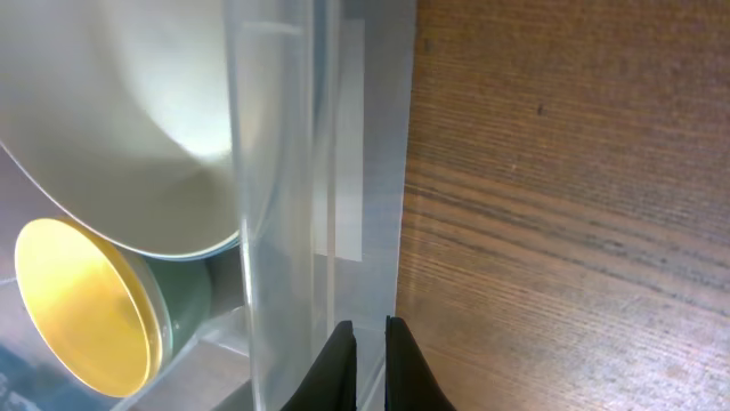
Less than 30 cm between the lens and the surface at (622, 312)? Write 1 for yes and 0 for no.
1
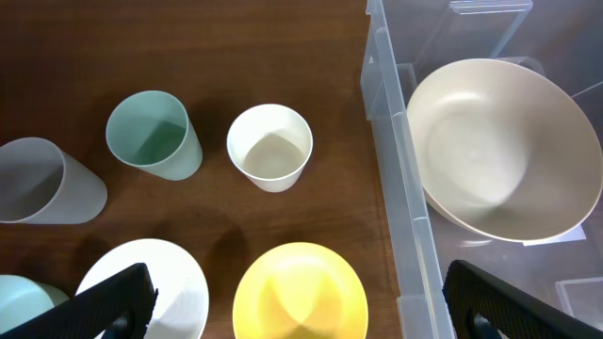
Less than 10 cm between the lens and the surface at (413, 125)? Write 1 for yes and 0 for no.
0
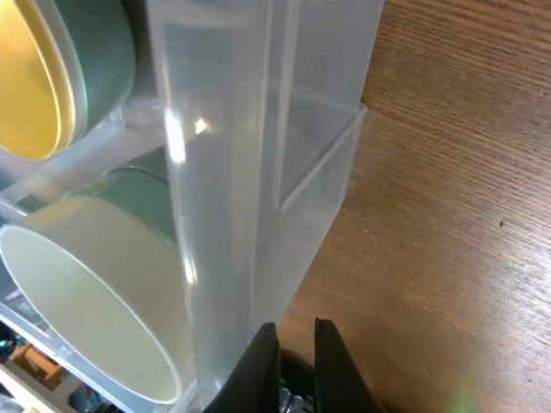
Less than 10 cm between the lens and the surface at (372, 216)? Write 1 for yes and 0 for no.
0
